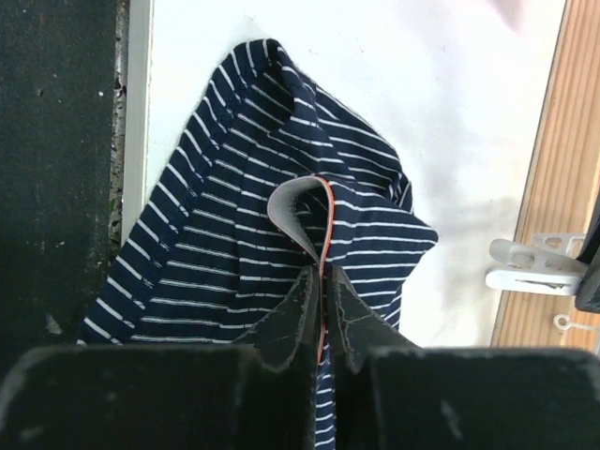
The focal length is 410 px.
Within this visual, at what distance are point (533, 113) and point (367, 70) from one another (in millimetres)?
243

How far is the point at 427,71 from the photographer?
23.1 cm

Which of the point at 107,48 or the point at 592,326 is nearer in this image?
the point at 107,48

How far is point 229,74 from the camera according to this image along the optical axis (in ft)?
0.47

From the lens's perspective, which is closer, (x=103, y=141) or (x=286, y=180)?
(x=103, y=141)

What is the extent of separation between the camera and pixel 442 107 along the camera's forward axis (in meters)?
0.25

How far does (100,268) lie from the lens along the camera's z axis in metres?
0.14

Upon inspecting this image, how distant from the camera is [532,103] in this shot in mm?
350

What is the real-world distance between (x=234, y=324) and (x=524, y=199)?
1.022 ft

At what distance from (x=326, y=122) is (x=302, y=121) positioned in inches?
1.41

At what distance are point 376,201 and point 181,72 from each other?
88 millimetres

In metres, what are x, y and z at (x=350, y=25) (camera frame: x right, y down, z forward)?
(0.023, -0.091, 0.184)

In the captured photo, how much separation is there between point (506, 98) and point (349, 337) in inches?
11.94

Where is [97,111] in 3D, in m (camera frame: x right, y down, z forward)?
(-0.062, -0.035, 0.129)

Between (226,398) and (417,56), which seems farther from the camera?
(417,56)

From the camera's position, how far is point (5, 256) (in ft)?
0.39

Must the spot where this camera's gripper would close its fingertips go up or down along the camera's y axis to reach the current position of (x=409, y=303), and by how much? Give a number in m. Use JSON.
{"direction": "down", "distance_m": 0.030}

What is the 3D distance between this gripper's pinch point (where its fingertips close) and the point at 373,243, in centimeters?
3.4

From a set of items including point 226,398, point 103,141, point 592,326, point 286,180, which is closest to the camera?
point 226,398

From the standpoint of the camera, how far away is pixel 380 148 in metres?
0.19

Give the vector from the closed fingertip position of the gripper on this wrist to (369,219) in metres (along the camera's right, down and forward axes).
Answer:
(0.021, -0.019, 0.016)

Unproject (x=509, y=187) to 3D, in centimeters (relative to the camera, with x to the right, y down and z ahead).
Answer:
(17.9, -3.2, 33.3)

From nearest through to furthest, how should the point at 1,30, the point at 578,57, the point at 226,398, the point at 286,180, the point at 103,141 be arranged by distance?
the point at 226,398, the point at 1,30, the point at 103,141, the point at 286,180, the point at 578,57

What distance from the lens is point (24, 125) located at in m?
0.12

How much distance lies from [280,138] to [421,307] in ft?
0.52

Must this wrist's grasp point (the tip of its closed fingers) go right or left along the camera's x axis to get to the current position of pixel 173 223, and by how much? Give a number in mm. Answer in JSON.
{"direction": "left", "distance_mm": 49}

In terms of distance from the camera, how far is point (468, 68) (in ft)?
0.86
